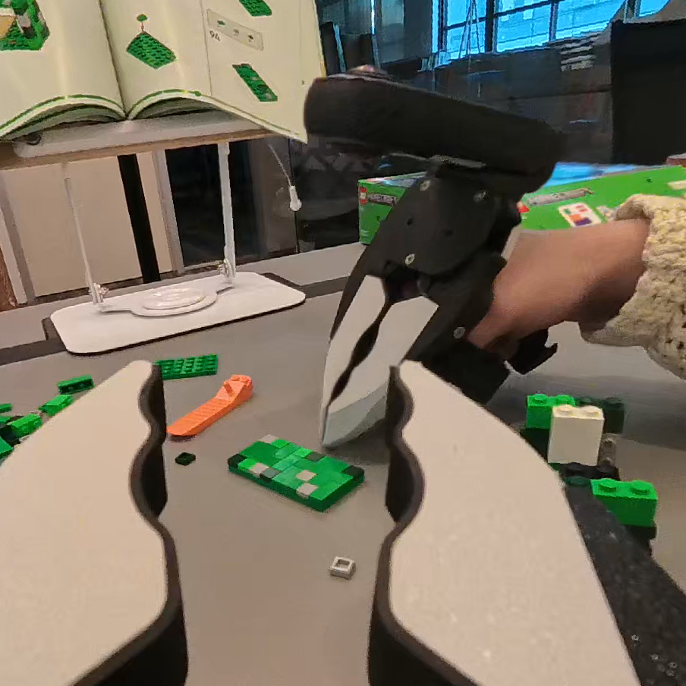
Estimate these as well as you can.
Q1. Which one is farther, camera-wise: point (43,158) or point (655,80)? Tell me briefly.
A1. Point (655,80).

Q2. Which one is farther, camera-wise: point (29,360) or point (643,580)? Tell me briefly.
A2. Point (29,360).

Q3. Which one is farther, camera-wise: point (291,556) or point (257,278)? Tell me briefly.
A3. Point (257,278).

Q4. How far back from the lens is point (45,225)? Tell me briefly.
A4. Approximately 141.6 inches.

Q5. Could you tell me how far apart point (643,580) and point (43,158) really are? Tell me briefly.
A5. I'd say 21.0 inches.

